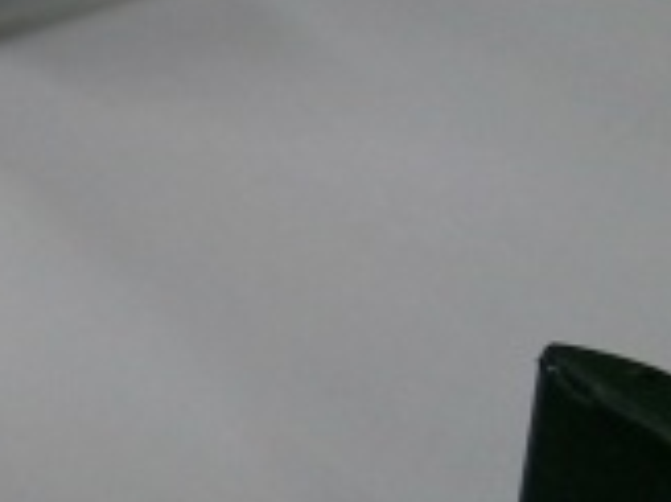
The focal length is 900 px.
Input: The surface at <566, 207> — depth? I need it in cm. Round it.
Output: 27 cm
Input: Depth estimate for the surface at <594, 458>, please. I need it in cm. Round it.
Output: 9 cm
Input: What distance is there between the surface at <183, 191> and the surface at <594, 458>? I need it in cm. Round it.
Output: 14 cm
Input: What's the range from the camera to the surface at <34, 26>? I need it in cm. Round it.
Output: 25 cm
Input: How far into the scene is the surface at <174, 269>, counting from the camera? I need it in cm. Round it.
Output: 20 cm
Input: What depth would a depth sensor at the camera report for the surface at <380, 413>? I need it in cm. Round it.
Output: 19 cm
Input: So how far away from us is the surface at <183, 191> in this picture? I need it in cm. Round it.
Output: 22 cm
